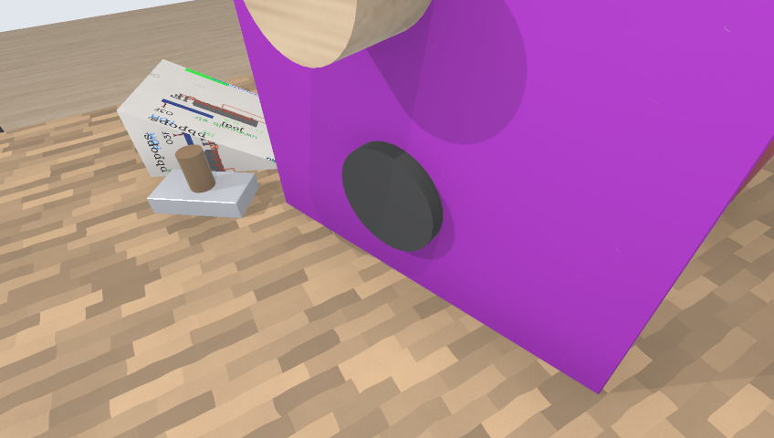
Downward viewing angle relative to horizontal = 42°
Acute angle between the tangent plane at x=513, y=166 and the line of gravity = 0°
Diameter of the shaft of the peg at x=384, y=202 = 0.05 m
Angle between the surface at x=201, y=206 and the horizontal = 89°
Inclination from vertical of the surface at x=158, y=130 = 1°
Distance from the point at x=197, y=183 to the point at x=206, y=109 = 0.08 m
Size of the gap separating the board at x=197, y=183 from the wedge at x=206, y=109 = 0.01 m
